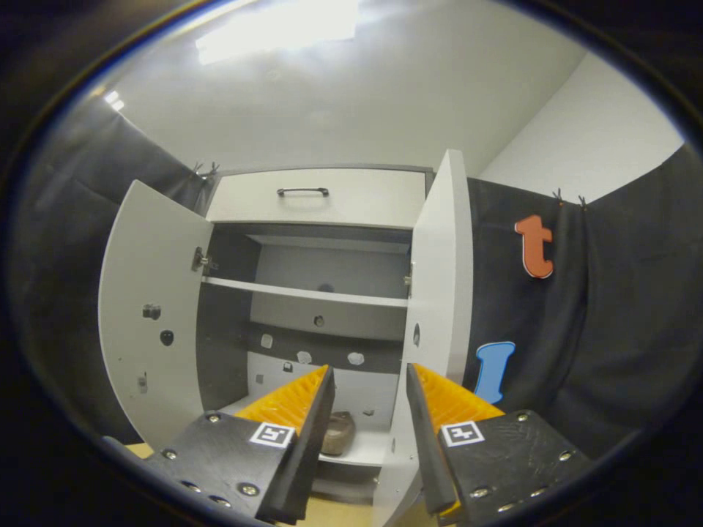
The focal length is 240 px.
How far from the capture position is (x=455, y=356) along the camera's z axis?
14.2 centimetres

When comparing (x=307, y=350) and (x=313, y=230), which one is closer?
(x=313, y=230)

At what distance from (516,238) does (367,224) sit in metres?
0.57

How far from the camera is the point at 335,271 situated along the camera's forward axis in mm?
715

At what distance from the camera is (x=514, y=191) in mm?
728

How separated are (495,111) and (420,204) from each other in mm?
1678

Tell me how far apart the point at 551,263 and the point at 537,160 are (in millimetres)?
1122

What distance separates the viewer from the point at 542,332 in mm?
543

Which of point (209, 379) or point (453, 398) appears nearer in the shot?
point (453, 398)

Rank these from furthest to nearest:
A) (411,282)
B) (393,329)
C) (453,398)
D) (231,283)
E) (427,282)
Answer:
(393,329) → (231,283) → (411,282) → (427,282) → (453,398)

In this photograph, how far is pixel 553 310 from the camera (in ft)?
1.80

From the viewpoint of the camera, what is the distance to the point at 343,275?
70.9 centimetres

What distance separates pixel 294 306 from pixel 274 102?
62.27 inches

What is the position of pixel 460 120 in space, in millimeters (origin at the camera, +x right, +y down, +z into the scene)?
(806, -1272, 1367)

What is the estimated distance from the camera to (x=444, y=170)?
20.6 centimetres

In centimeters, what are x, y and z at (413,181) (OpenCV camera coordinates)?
(12.5, -19.3, 45.0)

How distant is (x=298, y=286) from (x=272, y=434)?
67.1 cm

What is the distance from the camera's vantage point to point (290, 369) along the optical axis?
0.67 m

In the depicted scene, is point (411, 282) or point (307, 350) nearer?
point (411, 282)

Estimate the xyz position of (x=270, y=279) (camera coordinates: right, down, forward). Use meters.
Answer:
(-0.263, 0.057, 0.733)

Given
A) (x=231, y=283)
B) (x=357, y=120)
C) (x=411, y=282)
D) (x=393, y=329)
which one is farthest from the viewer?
(x=357, y=120)

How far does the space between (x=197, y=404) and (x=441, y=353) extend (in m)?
0.61

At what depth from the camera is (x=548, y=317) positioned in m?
0.55
